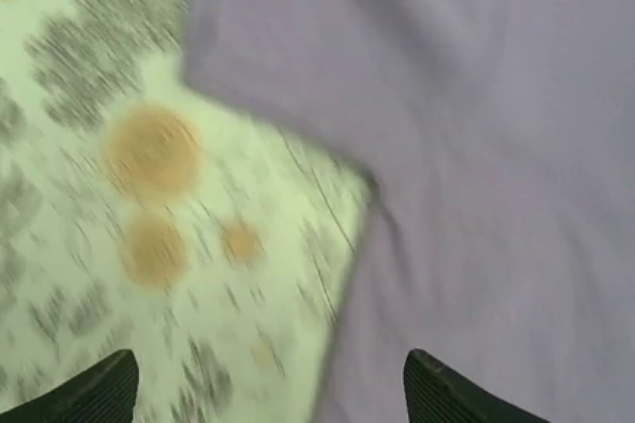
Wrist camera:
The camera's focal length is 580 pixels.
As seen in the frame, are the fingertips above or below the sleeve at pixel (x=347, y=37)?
Below.
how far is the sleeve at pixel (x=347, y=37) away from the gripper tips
About 0.172 metres.
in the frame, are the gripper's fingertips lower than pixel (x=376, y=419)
No.
